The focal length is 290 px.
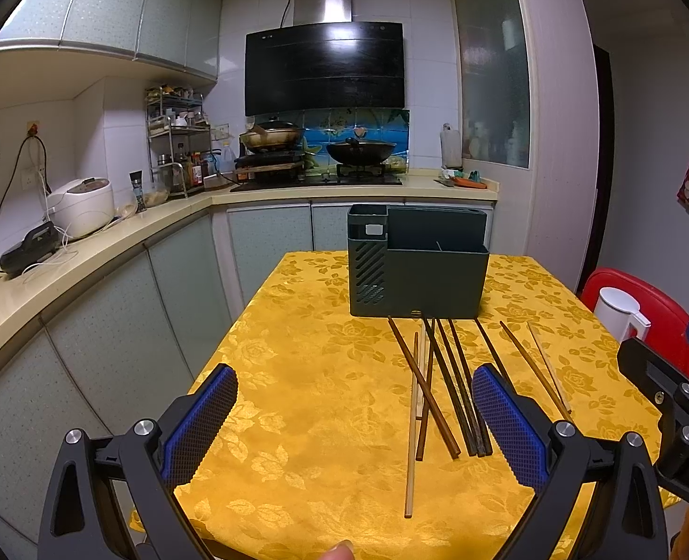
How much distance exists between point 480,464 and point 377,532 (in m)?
0.116

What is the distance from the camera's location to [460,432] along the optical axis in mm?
250

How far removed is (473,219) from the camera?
0.409 m

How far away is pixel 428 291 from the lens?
425 millimetres

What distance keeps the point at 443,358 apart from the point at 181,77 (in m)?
1.655

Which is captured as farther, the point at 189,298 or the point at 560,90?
the point at 189,298

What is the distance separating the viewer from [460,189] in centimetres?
106.8

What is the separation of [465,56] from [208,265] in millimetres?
1675

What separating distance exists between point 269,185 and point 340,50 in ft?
2.699

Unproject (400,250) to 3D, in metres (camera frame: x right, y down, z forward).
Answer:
(0.079, -0.042, 0.404)

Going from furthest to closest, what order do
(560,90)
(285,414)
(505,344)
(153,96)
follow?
1. (153,96)
2. (560,90)
3. (505,344)
4. (285,414)

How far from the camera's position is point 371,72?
1.210 meters

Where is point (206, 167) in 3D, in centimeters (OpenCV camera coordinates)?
(-75.0, -61.3, 136.8)

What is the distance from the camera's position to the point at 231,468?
0.218m

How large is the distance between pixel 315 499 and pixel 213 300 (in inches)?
44.92

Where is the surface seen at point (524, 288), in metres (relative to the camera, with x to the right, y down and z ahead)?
(0.369, 0.016, 0.518)

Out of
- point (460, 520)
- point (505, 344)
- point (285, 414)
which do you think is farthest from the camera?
point (505, 344)

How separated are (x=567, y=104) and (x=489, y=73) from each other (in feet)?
1.493

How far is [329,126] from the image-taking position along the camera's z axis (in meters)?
1.465

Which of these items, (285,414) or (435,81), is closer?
(285,414)

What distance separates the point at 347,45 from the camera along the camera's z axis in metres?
1.142

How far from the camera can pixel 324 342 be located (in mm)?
404

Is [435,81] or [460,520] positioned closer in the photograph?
[460,520]
